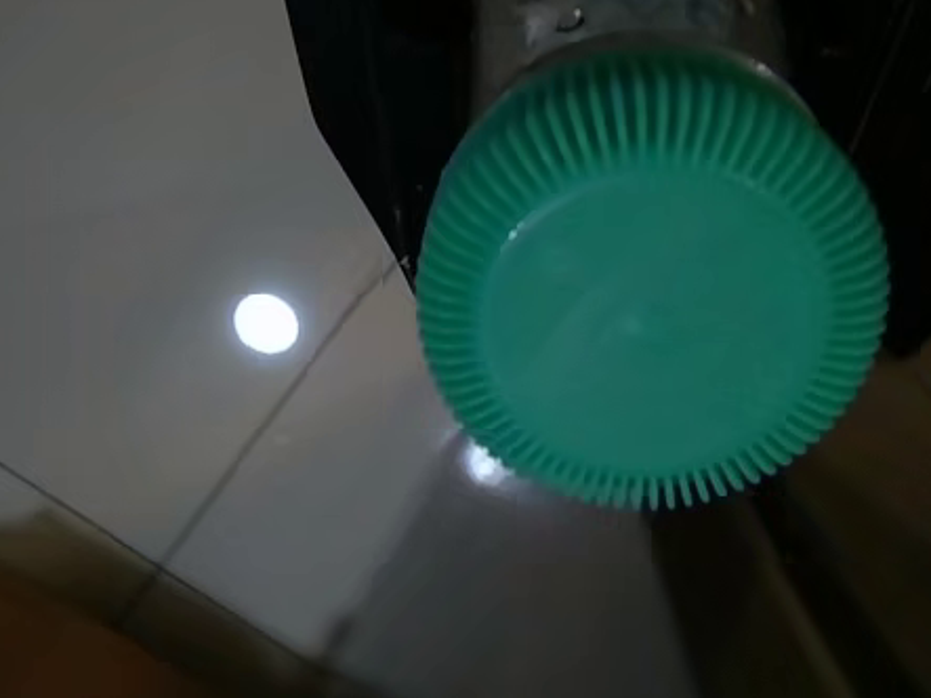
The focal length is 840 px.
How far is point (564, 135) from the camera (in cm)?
5.8
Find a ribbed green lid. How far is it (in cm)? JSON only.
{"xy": [654, 259], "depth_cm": 6.1}
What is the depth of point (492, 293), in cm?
6.4
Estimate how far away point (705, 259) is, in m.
0.061
